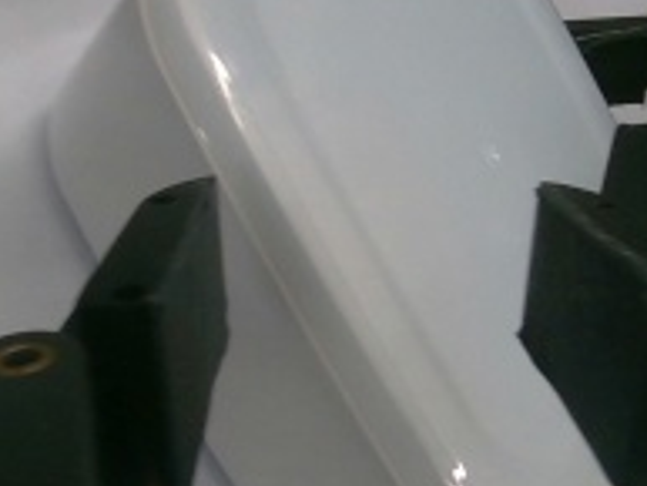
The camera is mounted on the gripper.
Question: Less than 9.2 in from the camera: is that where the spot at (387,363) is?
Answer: yes

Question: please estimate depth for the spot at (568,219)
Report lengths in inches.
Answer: 3.6 in or so.

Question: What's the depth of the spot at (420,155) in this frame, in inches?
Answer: Somewhere near 4.9 in.

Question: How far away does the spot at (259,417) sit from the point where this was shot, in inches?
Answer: It's about 5.2 in away.

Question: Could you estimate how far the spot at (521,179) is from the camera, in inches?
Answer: The spot at (521,179) sits about 5.7 in away.

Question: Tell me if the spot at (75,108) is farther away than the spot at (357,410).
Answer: yes

